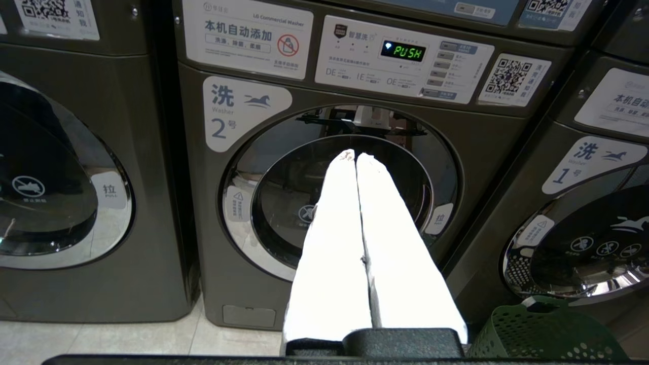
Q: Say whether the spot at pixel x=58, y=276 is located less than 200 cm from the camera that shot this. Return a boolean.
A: True
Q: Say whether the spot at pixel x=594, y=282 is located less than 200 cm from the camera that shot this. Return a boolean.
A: True
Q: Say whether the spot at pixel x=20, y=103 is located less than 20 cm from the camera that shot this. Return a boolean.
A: False
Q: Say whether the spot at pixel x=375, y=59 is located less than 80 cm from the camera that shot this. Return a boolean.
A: True
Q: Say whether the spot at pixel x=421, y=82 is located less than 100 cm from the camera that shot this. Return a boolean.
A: True
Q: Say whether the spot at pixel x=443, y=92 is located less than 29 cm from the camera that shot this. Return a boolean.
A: False
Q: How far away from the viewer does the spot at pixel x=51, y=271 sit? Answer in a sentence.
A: That's 83.5 cm.
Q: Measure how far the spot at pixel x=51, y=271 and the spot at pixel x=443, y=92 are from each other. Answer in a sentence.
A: The distance is about 100.3 cm.
